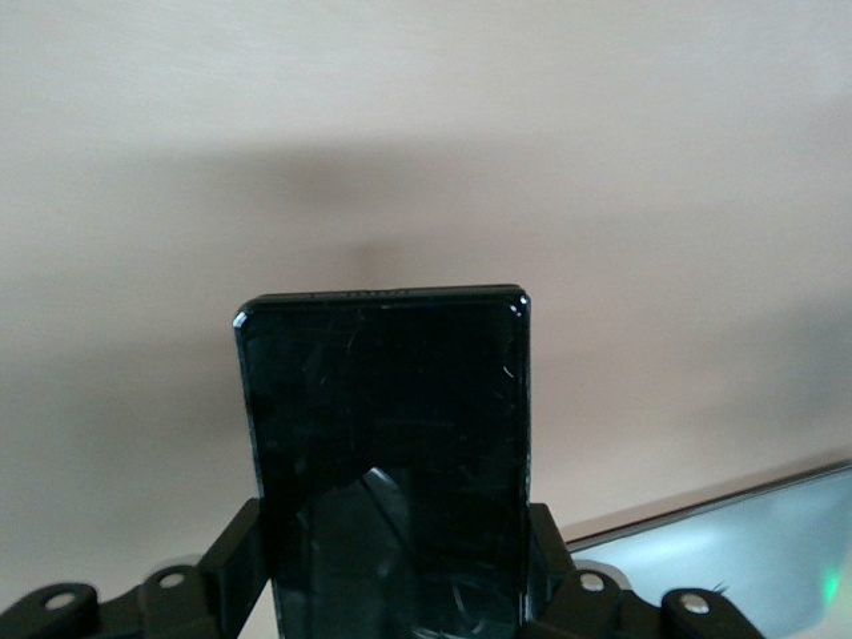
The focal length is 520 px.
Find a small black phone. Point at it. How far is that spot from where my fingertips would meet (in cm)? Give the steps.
Where the fingertips would meet: at (397, 520), depth ≈ 16.4 cm
Small black phone: at (389, 396), depth ≈ 12.6 cm
Ahead = object depth − fingertip depth = 12.6 − 16.4 = -3.8 cm
Right of the fingertips ≈ 0.0 cm
Down from the fingertips ≈ -4.5 cm
Total distance = √(ahead² + right² + down²) = √((-3.8)² + 0.0² + (-4.5)²) = 5.9 cm
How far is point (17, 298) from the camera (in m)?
0.245
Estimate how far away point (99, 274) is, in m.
0.250
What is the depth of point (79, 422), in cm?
27.5
